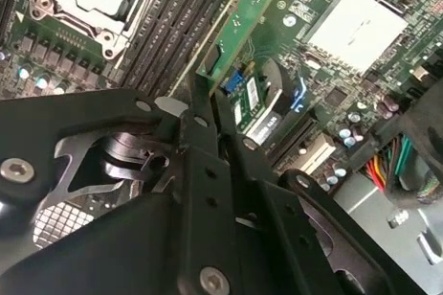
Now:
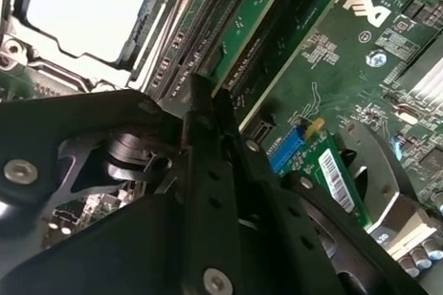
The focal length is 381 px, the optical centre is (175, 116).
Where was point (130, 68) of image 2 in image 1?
[124, 20]
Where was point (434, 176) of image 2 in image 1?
[336, 111]
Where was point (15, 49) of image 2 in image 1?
[46, 3]
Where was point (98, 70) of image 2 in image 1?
[102, 21]
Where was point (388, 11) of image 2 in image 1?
out of view
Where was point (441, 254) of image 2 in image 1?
[344, 172]
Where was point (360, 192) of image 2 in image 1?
[264, 96]
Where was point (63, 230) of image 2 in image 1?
hidden
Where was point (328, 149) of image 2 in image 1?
[252, 77]
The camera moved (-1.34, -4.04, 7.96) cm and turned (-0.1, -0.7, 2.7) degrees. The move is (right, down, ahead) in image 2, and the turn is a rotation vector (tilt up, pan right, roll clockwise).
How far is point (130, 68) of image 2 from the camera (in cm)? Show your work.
Same point in image 1: (124, 20)
Lens distortion: small
Corrected for the turn = (124, 20) rotated by (0.1, 0.7, -2.7) degrees = (124, 22)
Parallax in y = 22 - 68 = -46 px
Pixels from centre = 22 - 116 = -94 px
Depth = (focal length · move down - pixels from centre · move ahead) / parallax = (381 · (-4.04) - (-94) · 7.96) / (-46) = (-1539.24 - (-748.24)) / (-46) = -791 / (-46) = 17.2 cm
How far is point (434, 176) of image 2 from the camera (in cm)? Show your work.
Same point in image 1: (336, 111)
Lens distortion: small
Corrected for the turn = (336, 111) rotated by (0.1, 0.7, -2.7) degrees = (341, 103)
Parallax in x = 341 - 434 = -93 px
Pixels from centre = 341 - 175 = 166 px
Depth = (focal length · move right - pixels from centre · move ahead) / parallax = (381 · (-1.34) - 166 · 7.96) / (-93) = (-510.54 - 1321.36) / (-93) = -1831.9 / (-93) = 19.7 cm
